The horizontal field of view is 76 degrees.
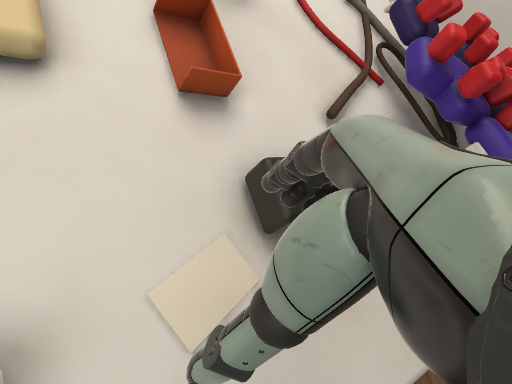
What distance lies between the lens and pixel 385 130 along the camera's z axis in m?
0.104

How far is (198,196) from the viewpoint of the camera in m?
0.311

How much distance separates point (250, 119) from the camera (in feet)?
1.316

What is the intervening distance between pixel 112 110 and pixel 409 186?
0.957ft

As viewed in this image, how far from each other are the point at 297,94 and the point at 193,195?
25.9 centimetres

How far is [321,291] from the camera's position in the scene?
9.1 cm

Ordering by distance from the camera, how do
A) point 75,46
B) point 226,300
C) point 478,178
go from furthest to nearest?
point 75,46 > point 226,300 > point 478,178

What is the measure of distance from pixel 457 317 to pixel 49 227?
0.252 m

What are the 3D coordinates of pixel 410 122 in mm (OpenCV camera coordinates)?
(316, -142, 669)

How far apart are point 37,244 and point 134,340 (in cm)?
9.3

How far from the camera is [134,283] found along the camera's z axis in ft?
0.805

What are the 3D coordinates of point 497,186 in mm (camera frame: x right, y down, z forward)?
(45, -1, 61)

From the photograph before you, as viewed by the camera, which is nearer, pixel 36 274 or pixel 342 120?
pixel 342 120

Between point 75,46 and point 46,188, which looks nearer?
point 46,188

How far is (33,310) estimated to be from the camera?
0.676 ft

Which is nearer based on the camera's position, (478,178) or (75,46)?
(478,178)

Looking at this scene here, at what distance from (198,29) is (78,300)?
1.129 ft

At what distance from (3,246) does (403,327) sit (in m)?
0.242

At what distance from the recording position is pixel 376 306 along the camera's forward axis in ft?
1.233

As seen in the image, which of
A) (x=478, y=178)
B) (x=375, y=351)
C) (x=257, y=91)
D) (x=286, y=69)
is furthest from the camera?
(x=286, y=69)

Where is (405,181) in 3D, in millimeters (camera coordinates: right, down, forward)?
(34, -2, 75)

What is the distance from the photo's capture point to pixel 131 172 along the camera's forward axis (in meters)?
0.284

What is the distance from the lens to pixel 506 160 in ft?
0.243
